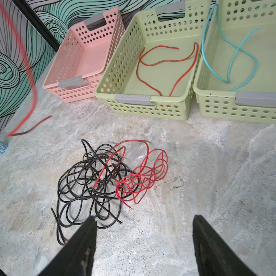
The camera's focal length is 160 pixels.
> How far away from the fingertips is the red coil at column 146, row 176?
Approx. 8.5 inches.
